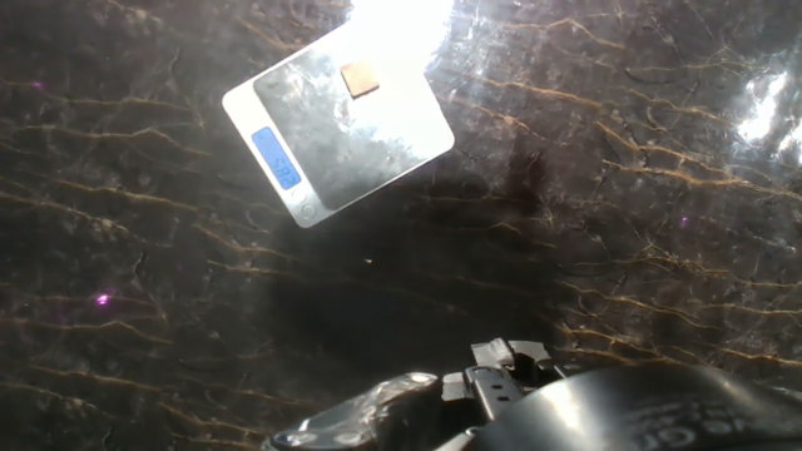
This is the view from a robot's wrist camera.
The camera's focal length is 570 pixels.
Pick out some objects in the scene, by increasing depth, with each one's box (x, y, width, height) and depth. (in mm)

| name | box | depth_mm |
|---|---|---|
| brown square block | [341, 61, 39, 38] | 370 |
| silver digital scale | [223, 21, 232, 207] | 387 |

